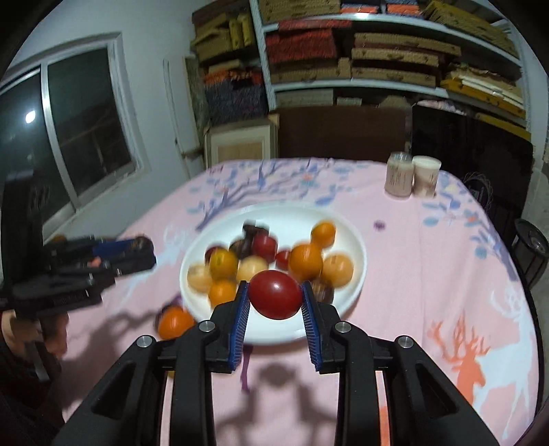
How wide do my fingers need to spread to hold the red tomato, in cm? Number only.

3.2

